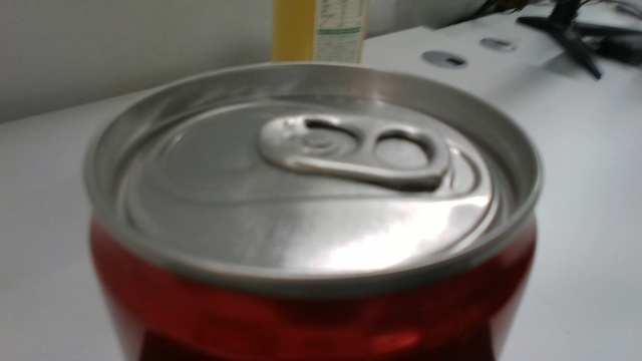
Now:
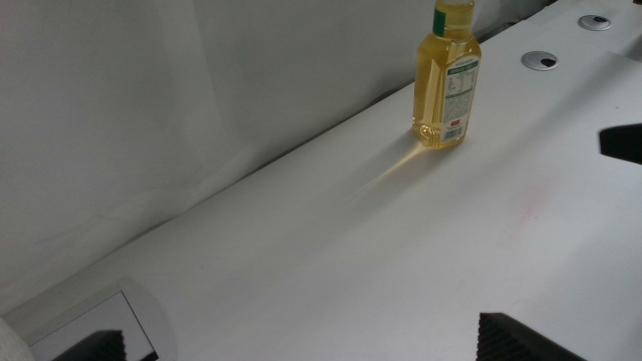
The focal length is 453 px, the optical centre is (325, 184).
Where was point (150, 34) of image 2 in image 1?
out of view
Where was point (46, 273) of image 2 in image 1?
out of view
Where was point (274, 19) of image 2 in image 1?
out of view
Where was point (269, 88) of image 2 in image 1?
out of view
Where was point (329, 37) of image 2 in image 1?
out of view
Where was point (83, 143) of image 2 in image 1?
out of view
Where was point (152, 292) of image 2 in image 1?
out of view
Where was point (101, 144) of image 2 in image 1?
out of view
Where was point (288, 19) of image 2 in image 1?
out of view
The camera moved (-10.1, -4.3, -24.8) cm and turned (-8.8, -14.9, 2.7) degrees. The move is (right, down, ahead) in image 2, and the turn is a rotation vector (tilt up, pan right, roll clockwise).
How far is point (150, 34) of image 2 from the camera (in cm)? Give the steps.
In image 1: out of view, so can't triangulate
Depth ≈ 36.9 cm
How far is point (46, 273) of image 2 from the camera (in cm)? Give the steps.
In image 1: out of view, so can't triangulate
Depth ≈ 43.3 cm
